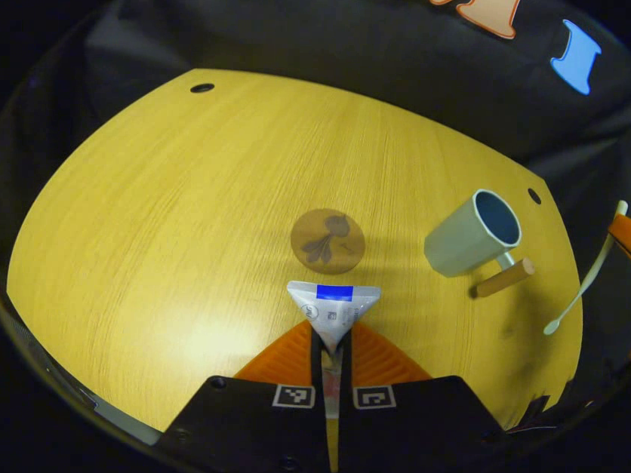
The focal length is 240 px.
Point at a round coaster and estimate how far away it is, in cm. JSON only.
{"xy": [327, 234], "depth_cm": 26.1}
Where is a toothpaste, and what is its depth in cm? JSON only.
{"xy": [333, 306], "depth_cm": 11.3}
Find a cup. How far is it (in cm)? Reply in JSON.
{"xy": [475, 238], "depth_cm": 19.4}
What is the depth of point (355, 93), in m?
0.507
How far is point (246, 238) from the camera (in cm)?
23.9
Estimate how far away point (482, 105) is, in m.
0.451
